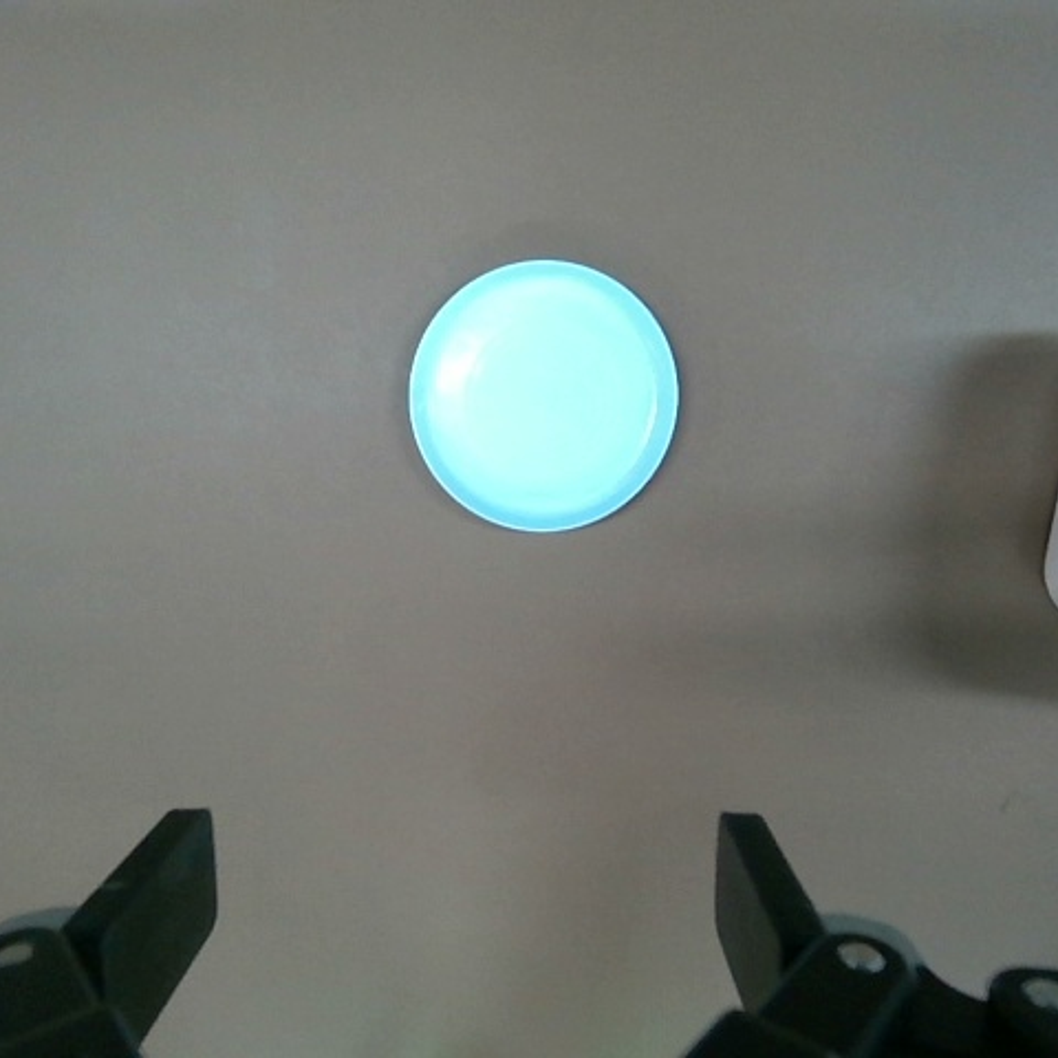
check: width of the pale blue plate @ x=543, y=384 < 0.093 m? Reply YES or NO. NO
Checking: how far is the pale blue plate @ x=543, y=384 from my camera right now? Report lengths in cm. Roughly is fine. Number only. 60
